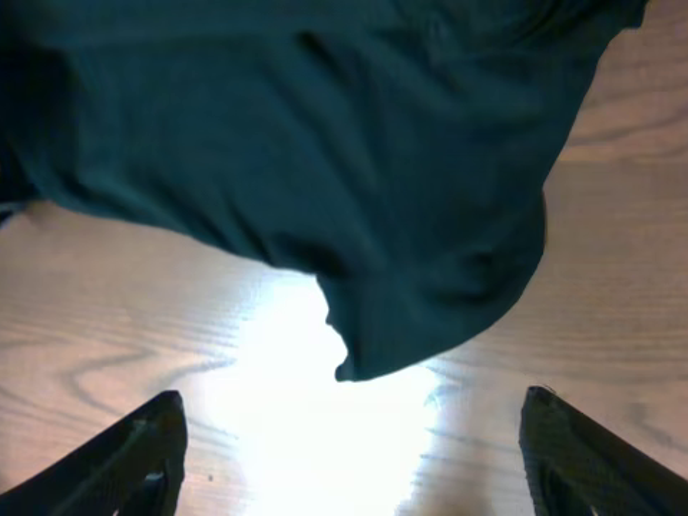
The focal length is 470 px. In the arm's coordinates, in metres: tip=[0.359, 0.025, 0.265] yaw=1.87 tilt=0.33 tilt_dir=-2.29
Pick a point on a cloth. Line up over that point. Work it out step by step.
Cloth: at (327, 134)
Spot straight below the gripper: (413, 248)
Offset right in the picture ~ -0.068 m
Offset up in the picture ~ 0.088 m
Picture right, in the arm's axes = (cos(yaw), sin(yaw)) = (cos(1.87), sin(1.87)) = (-0.295, 0.956)
Picture up, in the arm's axes = (-sin(yaw), cos(yaw)) = (-0.956, -0.295)
Move = offset right * picture right + offset up * picture up = -0.068 * (-0.295, 0.956) + 0.088 * (-0.956, -0.295) = (-0.064, -0.091) m
Target = tip + move = (0.359, 0.025) + (-0.064, -0.091) = (0.295, -0.066) m
Length of the move = sqrt((-0.064)**2 + (-0.091)**2) = 0.111 m
Already lined up (within 0.02 m)? 0.111 >= 0.02, so no
